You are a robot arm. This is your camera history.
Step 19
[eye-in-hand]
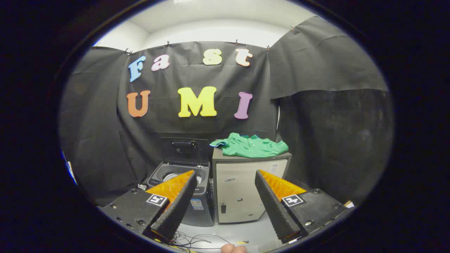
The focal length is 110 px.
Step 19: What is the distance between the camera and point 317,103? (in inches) 23.2
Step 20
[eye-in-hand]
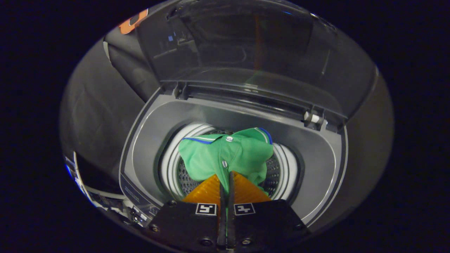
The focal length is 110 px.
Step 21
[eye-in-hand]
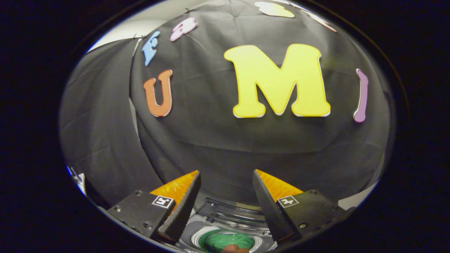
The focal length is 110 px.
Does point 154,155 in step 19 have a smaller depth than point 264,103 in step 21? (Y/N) N
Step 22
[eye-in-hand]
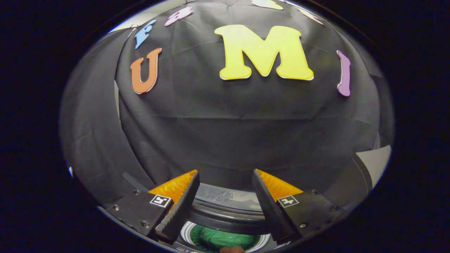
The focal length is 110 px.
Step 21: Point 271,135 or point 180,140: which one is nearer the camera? point 271,135
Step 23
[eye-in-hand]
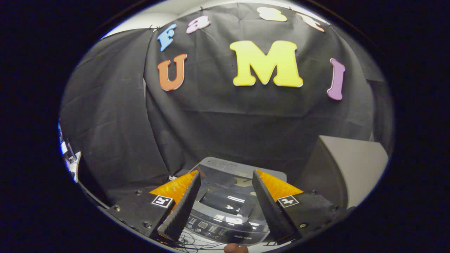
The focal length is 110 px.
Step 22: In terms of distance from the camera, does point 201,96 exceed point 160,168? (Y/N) N
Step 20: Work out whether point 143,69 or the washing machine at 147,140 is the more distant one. point 143,69
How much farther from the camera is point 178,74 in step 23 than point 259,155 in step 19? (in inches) 6.2
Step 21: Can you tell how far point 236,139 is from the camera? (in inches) 18.6
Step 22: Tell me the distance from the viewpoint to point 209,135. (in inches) 20.1
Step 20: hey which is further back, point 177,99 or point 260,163 point 177,99
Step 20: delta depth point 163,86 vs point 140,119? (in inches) 1.1
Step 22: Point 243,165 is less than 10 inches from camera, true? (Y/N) N
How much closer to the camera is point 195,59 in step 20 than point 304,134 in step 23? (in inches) 15.4
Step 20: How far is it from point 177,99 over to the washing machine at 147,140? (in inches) 4.4
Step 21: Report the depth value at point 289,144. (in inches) 15.2
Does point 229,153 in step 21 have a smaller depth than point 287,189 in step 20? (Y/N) N
